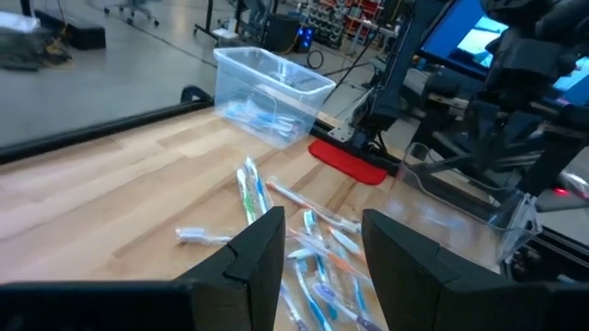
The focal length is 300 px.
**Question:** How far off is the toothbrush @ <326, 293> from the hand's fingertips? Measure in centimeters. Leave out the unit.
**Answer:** 28.4

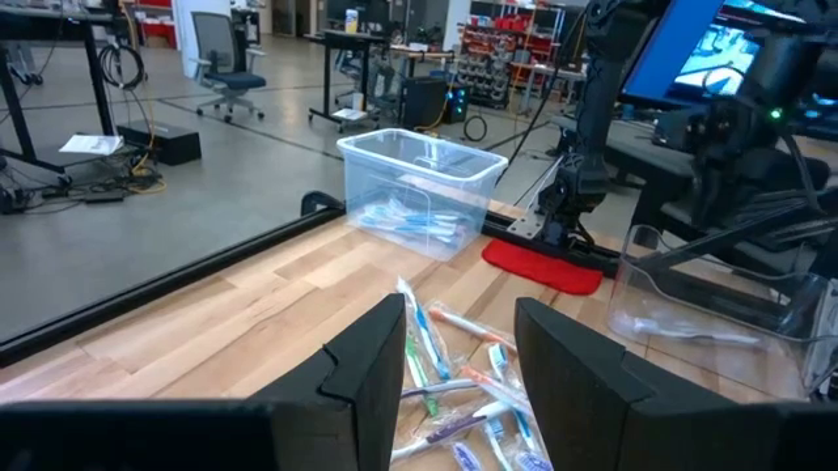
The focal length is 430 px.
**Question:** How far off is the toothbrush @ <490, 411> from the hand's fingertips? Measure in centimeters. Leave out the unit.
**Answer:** 33.1

